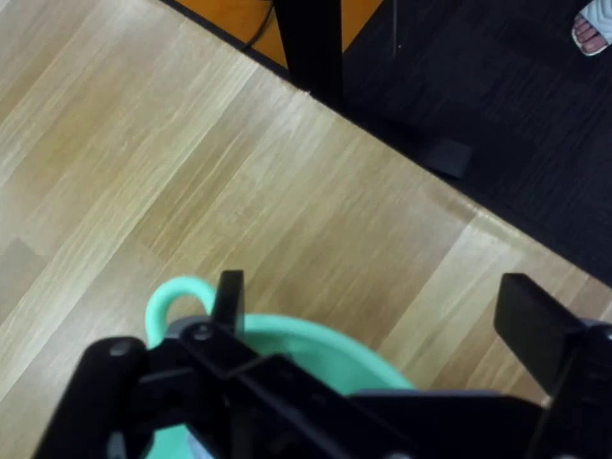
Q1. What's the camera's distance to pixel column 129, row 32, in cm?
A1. 26.9 cm

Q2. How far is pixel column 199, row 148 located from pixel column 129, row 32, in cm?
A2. 8.7 cm

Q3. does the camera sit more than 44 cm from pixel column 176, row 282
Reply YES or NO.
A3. NO

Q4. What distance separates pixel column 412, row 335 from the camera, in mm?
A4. 220 mm

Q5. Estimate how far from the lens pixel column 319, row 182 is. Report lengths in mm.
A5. 240 mm

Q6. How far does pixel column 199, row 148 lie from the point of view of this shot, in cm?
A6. 25.1 cm

